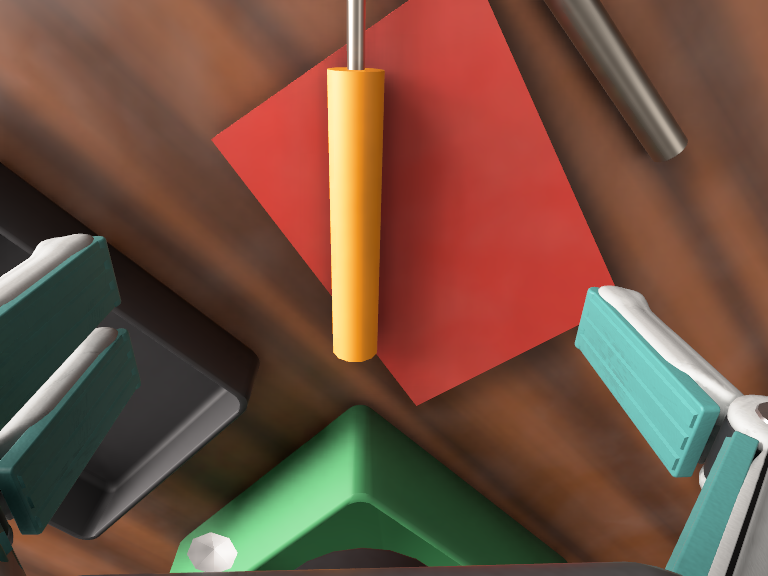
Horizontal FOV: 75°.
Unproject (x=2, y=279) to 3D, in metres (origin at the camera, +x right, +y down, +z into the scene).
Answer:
(-0.075, -0.002, 0.097)

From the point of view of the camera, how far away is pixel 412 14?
0.17 metres

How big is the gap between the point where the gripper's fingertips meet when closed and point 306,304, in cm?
10.6

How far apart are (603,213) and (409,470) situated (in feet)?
0.50

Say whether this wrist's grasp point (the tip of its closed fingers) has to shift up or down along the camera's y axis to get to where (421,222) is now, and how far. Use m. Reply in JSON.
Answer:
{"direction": "up", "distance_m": 0.034}

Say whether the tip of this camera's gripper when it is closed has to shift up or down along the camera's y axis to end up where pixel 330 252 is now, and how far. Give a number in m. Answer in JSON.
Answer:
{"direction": "up", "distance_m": 0.022}

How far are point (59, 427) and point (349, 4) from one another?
14.3 centimetres

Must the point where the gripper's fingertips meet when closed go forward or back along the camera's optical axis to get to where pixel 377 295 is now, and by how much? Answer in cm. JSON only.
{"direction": "forward", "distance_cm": 7.4}

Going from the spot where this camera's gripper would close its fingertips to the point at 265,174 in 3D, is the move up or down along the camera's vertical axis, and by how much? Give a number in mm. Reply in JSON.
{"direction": "up", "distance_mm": 52}

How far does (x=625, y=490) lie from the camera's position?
30.3 centimetres

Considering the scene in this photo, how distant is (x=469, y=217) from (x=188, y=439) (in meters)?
0.17

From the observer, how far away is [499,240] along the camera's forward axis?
8.35 inches

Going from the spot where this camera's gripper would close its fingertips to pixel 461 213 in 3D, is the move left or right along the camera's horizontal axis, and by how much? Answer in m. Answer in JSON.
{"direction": "right", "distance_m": 0.039}

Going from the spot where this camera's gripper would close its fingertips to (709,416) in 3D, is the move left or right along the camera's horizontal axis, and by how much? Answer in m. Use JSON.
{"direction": "right", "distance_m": 0.066}

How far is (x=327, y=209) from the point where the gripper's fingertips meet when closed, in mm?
82

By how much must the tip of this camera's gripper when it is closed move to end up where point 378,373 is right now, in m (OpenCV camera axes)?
(0.004, 0.037, 0.122)

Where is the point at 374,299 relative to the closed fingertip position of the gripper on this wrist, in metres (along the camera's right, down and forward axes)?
(0.003, -0.002, 0.072)

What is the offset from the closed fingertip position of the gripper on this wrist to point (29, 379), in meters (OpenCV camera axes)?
(-0.059, 0.010, -0.041)

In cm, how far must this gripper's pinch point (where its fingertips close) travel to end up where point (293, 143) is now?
8.9

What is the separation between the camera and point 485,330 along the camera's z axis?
233 millimetres
